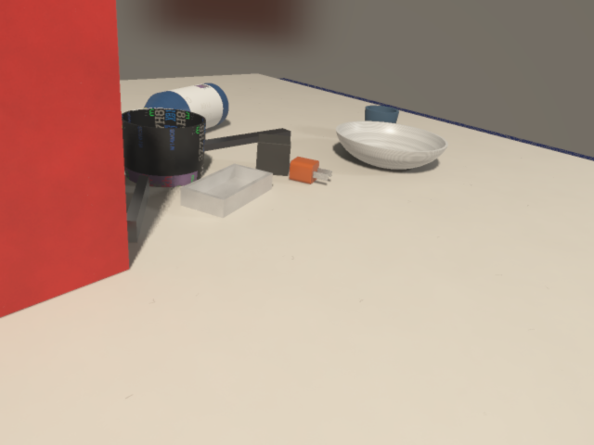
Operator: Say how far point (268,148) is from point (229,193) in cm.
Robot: 7.9cm.
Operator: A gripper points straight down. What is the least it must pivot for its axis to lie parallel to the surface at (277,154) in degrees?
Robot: 0°.
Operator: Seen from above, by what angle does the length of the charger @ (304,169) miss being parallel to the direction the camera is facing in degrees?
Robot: 71°.
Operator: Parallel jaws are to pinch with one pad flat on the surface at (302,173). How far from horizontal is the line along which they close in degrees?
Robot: 0°.
